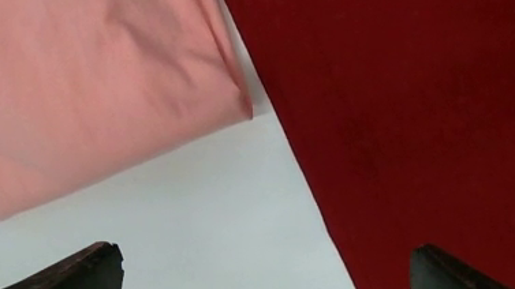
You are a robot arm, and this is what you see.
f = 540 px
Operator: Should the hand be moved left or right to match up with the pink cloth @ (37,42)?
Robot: Relative to the gripper, the pink cloth @ (37,42) is on the left.
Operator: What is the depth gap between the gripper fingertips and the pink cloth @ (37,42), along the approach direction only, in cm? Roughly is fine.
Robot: In the pointing direction, the distance still to close between the jaws and the pink cloth @ (37,42) is 13 centimetres.
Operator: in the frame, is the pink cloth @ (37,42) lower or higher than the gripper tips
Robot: The pink cloth @ (37,42) is higher in the frame.
